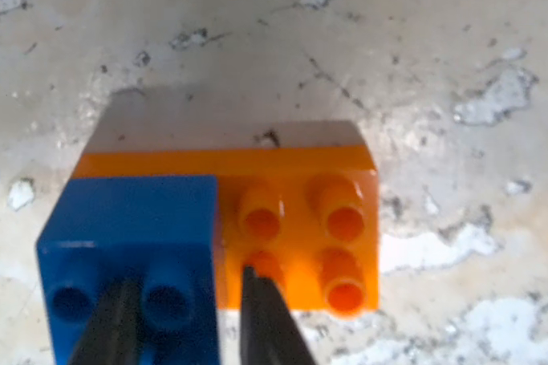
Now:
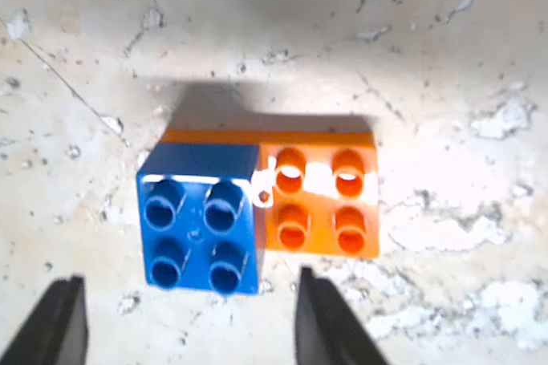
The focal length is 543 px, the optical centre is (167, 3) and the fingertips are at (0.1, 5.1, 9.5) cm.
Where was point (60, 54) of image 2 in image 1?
out of view
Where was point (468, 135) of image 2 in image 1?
[449, 122]
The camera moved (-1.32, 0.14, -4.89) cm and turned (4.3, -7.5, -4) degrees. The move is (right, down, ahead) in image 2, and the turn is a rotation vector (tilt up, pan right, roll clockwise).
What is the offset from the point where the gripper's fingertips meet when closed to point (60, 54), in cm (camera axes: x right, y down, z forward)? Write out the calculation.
In image 1: out of view, so can't triangulate
Depth ≈ 17.5 cm
Right of the camera ≈ -3.5 cm
Down from the camera ≈ 1.5 cm
Offset = (right, down, depth) − fingertips = (-3.5, 1.5, 17.5) − (0.1, 5.1, 9.5) = (-3.6, -3.6, 8.0) cm
If I closed now, would that point be between the fingertips? no
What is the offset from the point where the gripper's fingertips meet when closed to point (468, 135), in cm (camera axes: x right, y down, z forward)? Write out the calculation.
In image 1: (449, 122)
Lens distortion: small
With the camera's turn undone = (449, 122) rotated by (-4.3, 7.5, 4) degrees = (542, 202)
Parallax in x = 542 − 468 = 74 px
Pixels from centre = 542 − 167 = 375 px
Depth = (focal length × move right − pixels from centre × move ahead) / parallax = (543 × (-1.32) − 375 × (-4.89)) / 74 = (-716.76 − (-1833.75)) / 74 = 1116.99 / 74 = 15.1 cm
Right of the camera ≈ 8.4 cm
Down from the camera ≈ 3.4 cm
Offset = (right, down, depth) − fingertips = (8.4, 3.4, 15.1) − (0.1, 5.1, 9.5) = (8.3, -1.7, 5.6) cm
If I closed now, would that point be between the fingertips? no
